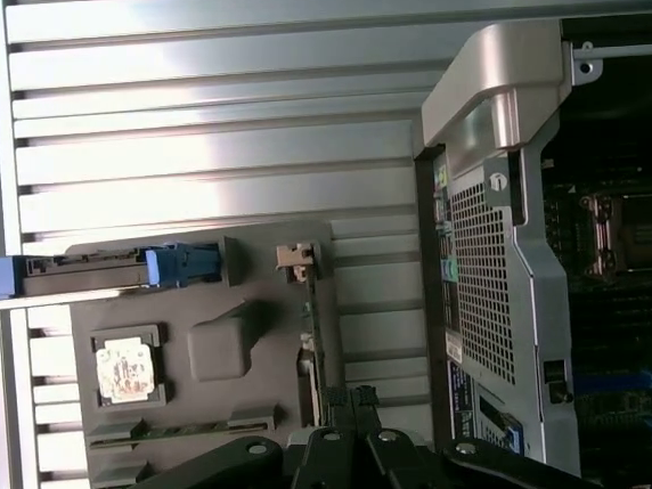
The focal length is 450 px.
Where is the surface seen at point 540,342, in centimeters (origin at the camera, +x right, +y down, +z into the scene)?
(9.9, 4.5, 20.4)

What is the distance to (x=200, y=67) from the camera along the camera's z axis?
375mm

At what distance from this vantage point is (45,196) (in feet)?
1.219

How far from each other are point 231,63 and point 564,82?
263 mm

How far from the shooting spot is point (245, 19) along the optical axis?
37.6cm

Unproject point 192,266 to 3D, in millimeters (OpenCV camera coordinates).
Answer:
(-77, 13, 258)

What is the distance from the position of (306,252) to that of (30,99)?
0.296 meters

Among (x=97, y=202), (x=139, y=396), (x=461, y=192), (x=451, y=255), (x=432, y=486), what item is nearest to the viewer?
(x=432, y=486)

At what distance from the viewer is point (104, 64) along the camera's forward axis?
37.5 centimetres

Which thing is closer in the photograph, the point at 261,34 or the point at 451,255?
the point at 451,255

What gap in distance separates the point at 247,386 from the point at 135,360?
9.0 cm

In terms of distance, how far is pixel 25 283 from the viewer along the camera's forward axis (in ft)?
0.710

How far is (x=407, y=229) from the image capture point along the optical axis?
37.3 cm

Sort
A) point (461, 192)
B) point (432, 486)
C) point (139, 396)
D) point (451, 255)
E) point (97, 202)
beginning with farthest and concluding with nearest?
point (97, 202) → point (139, 396) → point (451, 255) → point (461, 192) → point (432, 486)

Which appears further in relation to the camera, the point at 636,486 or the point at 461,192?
the point at 636,486

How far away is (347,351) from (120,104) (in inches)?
11.01

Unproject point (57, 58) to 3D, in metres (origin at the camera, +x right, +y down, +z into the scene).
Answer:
(-0.225, -0.156, 0.375)

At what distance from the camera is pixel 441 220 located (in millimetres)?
342

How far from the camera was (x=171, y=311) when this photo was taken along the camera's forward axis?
0.362m

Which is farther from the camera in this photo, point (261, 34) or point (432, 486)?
point (261, 34)

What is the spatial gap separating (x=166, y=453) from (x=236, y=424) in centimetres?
6.9

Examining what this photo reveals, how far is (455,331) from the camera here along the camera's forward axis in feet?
1.072

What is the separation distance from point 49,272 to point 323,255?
0.200m
